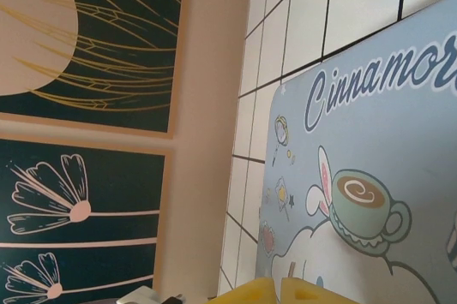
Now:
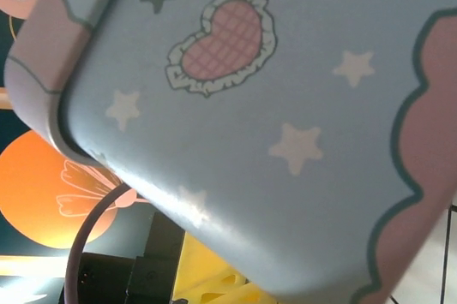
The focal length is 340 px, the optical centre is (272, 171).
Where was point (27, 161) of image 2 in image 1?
out of view
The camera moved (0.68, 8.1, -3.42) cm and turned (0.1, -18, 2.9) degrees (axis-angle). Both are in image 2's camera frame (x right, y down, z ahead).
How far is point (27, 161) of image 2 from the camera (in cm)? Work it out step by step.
In image 1: out of view, so can't triangulate
Estimated depth ≈ 69.2 cm
